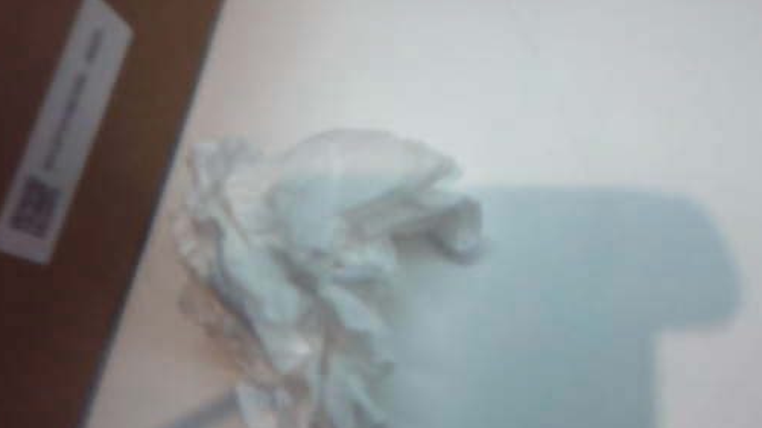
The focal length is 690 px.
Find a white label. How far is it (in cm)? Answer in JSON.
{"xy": [61, 125], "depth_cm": 11.0}
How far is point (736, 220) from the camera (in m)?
0.126
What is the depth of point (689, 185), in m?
0.129
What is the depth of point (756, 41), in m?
0.134
